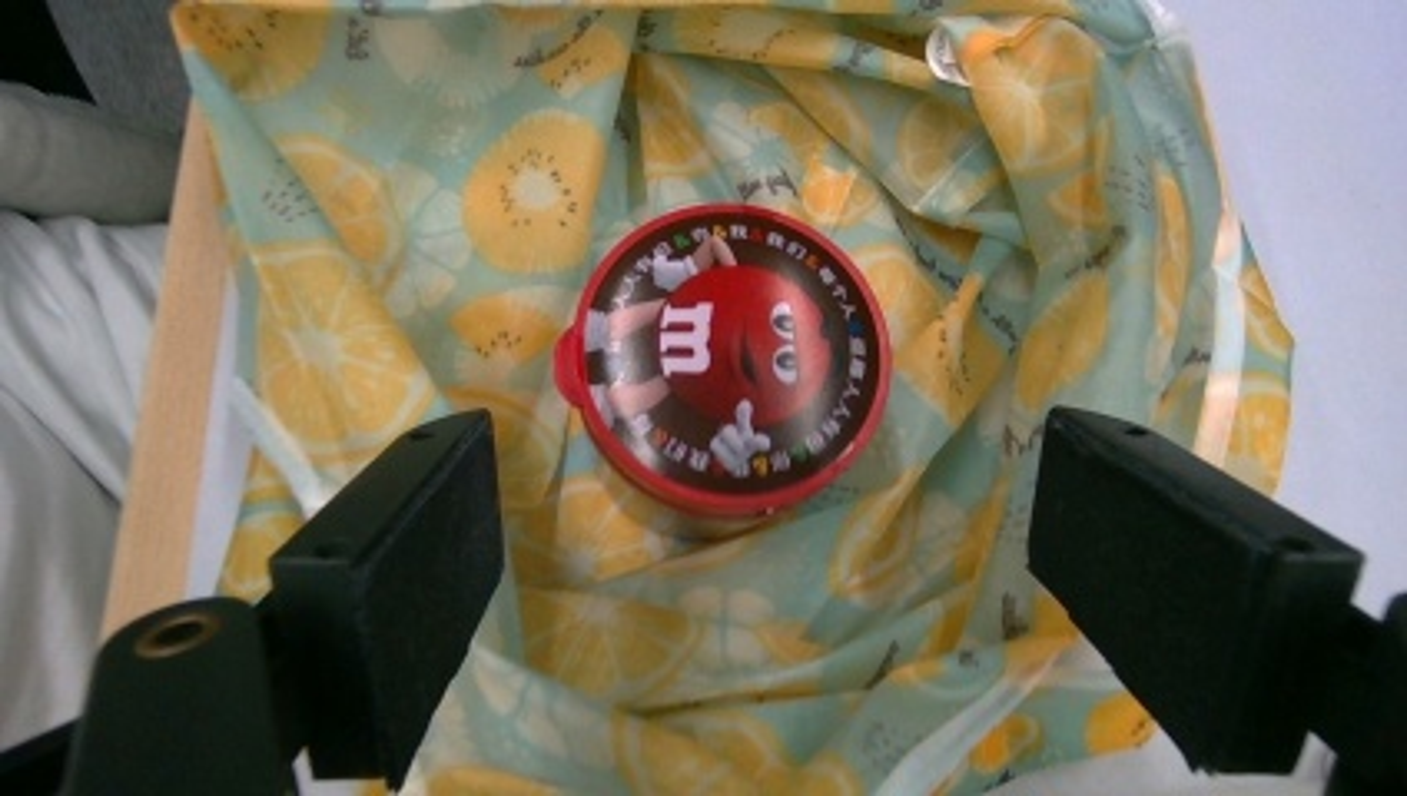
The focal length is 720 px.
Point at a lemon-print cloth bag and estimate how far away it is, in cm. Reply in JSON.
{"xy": [817, 651], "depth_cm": 17.4}
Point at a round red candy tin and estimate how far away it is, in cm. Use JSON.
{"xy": [725, 339], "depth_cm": 14.1}
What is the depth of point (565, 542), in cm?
20.1
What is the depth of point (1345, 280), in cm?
25.3
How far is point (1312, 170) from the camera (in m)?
0.26
